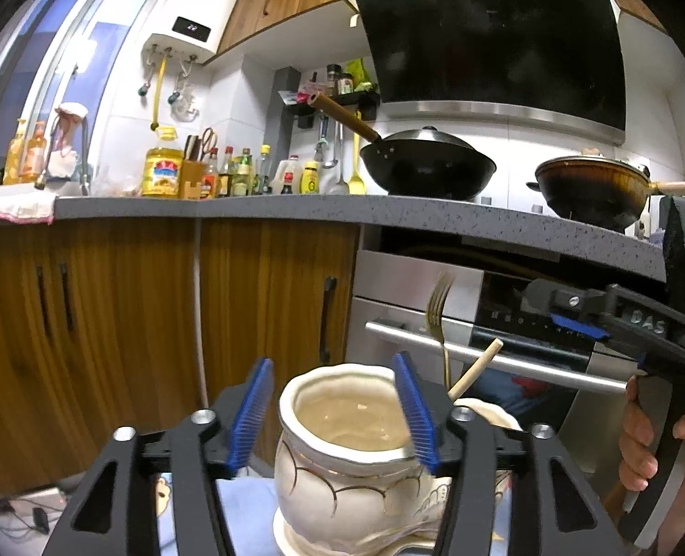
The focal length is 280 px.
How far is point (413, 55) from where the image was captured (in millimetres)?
712

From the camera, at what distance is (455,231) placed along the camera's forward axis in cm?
34.1

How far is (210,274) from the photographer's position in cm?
67.4

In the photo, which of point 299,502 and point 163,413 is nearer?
point 299,502

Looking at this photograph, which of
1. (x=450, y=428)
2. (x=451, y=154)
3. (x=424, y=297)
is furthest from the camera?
(x=451, y=154)

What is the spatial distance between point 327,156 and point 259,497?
43.79 inches

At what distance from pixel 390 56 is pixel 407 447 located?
3.484 feet

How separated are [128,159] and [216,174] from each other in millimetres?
428

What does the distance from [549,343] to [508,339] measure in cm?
6.5

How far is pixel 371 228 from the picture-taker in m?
0.491

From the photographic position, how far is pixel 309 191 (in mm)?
1106

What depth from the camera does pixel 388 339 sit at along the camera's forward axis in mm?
385

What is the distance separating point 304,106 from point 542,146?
3.033ft

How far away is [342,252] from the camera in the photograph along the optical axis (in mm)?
467

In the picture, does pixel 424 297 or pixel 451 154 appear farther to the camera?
pixel 451 154

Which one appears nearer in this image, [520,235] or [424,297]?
[520,235]

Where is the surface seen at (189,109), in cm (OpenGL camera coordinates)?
(-70.6, 80.5, -101.4)

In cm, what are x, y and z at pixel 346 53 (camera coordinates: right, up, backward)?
(2.4, 94.3, -90.8)

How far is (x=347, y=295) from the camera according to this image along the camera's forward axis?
468 mm

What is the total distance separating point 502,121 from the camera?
0.749 metres

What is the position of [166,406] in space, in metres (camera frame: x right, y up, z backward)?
(-0.514, -0.372, -0.646)

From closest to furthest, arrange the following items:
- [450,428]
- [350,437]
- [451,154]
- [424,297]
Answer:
[450,428] < [350,437] < [424,297] < [451,154]

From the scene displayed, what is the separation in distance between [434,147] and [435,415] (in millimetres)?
575
